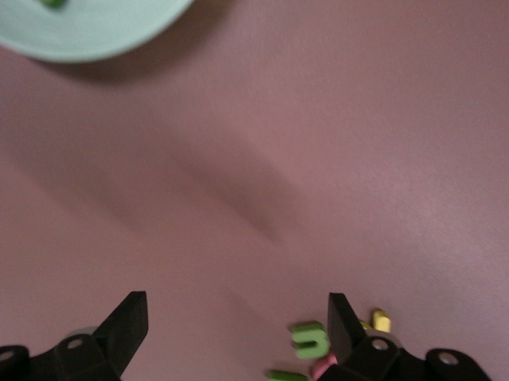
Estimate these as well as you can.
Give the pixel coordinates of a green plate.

(95, 36)

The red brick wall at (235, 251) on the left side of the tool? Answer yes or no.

No red brick wall in view, so I can't say.

